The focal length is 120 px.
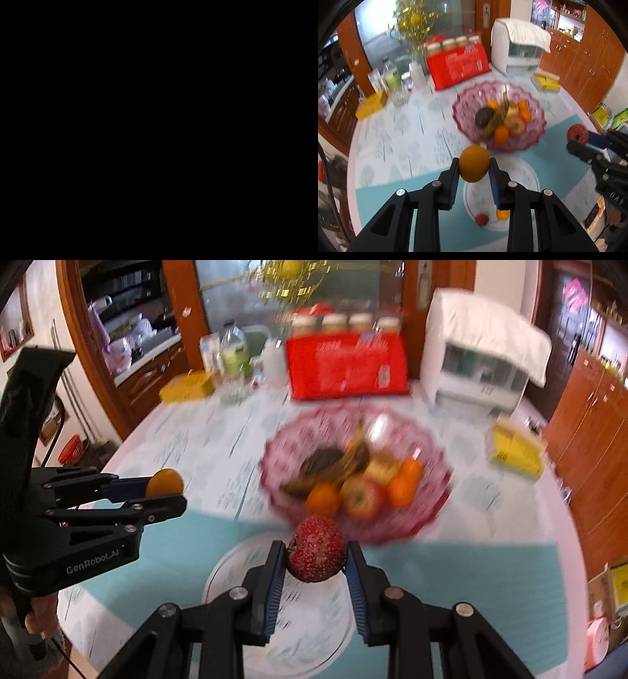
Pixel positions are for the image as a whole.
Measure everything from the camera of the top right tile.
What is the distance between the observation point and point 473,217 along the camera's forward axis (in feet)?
0.763

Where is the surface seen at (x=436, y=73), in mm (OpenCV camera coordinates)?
(-140, -231, 415)

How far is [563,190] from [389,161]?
54.5 cm

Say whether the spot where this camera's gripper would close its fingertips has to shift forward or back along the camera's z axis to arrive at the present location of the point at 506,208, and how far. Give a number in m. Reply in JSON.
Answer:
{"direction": "back", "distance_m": 0.063}

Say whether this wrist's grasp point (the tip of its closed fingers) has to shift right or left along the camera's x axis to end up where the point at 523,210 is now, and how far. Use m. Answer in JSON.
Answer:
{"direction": "right", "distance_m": 0.030}

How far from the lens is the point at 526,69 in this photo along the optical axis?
0.549m

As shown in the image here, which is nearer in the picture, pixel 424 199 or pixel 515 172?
pixel 424 199

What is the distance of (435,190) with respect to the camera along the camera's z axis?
7.2 cm

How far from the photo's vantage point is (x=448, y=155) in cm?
32.3

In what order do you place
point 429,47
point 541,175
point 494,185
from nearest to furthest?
point 494,185 < point 541,175 < point 429,47

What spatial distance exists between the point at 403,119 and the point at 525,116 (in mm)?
422

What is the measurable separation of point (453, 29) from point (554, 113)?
2.088 feet

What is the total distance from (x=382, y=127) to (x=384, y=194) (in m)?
0.269

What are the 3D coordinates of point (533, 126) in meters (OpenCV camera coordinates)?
(0.181, -0.015, 0.321)

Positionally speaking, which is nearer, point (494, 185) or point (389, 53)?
point (494, 185)

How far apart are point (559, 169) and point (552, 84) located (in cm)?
39.2

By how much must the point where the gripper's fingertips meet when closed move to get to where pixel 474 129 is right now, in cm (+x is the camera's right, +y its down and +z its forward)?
(0.7, -3.9, 20.5)

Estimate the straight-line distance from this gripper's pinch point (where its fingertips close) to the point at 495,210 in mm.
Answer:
200

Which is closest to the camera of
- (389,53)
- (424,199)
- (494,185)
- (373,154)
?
(424,199)

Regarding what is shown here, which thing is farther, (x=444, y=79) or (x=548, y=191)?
(x=444, y=79)

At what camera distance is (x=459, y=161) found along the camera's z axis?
111mm

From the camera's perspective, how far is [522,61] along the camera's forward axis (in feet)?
1.513

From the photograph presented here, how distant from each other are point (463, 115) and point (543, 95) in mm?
402

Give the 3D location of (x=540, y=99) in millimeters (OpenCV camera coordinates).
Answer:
(302, -144, 453)

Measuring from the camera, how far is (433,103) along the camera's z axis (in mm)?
441

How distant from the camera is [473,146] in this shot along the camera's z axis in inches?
4.58

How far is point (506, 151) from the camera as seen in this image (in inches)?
9.96
